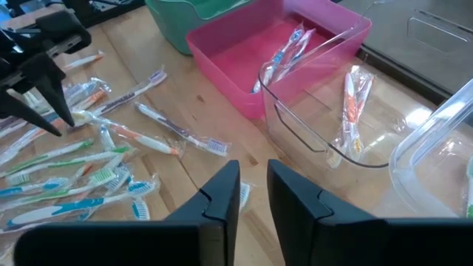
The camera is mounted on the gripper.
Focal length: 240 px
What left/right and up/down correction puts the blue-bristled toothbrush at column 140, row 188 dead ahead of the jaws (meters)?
0.133 m left and 0.122 m down
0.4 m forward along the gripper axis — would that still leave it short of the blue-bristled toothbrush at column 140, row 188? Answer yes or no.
no
